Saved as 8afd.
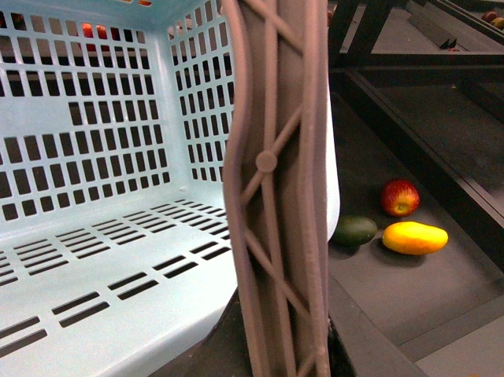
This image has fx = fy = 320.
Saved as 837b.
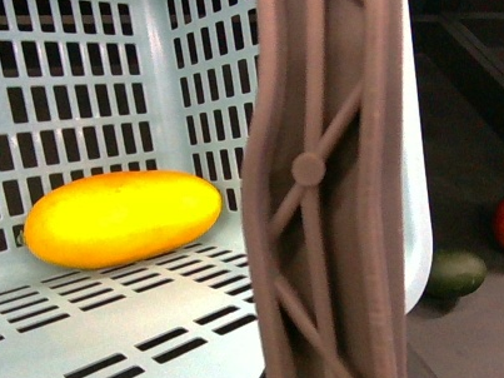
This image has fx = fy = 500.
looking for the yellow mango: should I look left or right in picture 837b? left
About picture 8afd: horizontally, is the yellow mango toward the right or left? right
